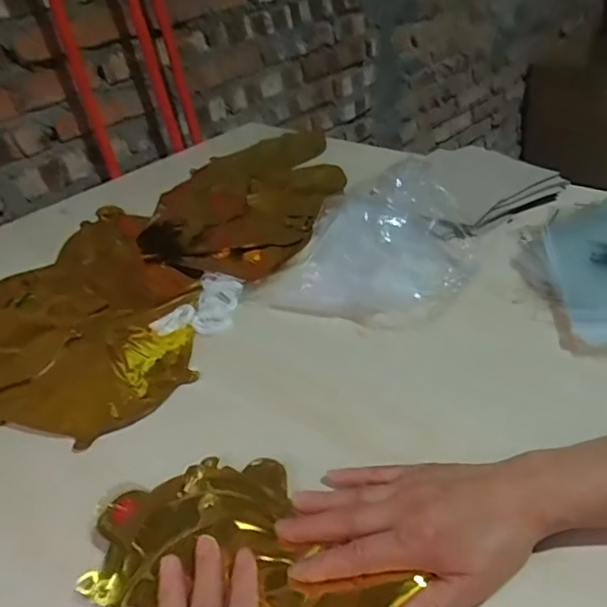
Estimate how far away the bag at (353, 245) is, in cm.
60.8
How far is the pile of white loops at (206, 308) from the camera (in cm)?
59.6
